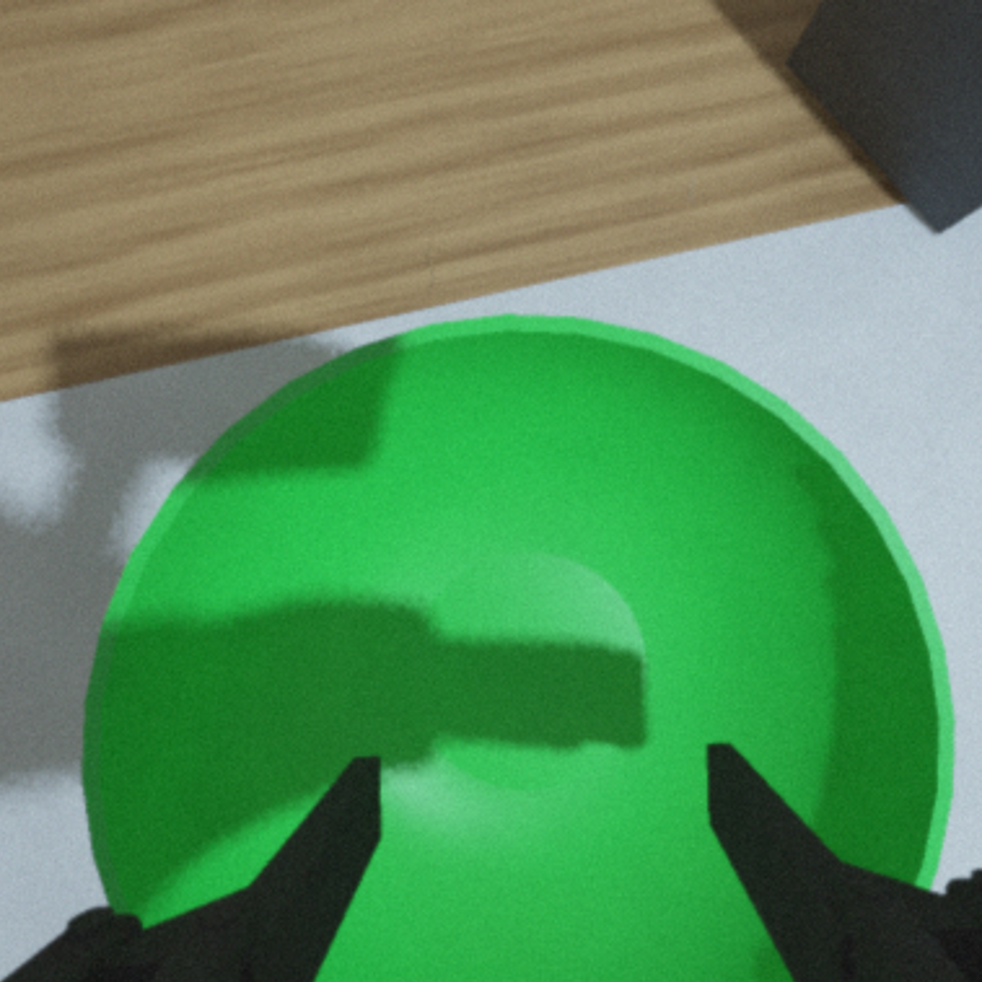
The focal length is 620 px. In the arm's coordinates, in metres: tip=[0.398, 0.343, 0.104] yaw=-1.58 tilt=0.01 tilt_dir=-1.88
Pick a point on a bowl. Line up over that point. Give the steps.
Bowl: pixel (516, 662)
Going straight down, the gripper lands at: (541, 725)
Error right in the image ~ -0.006 m
Error up in the image ~ 0.016 m
Image right, in the arm's axes = (cos(yaw), sin(yaw)) = (cos(-1.58), sin(-1.58)) = (-0.009, -1.000)
Image up, in the arm's axes = (-sin(yaw), cos(yaw)) = (1.000, -0.009)
Move = error right * image right + error up * image up = -0.006 * (-0.009, -1.000) + 0.016 * (1.000, -0.009) = (0.016, 0.006) m
Goal = tip + move = (0.398, 0.343) + (0.016, 0.006) = (0.414, 0.349) m
Length of the move = sqrt(0.016**2 + 0.006**2) = 0.017 m
Already lined up (within 0.02 m)? 0.017 < 0.02, so yes
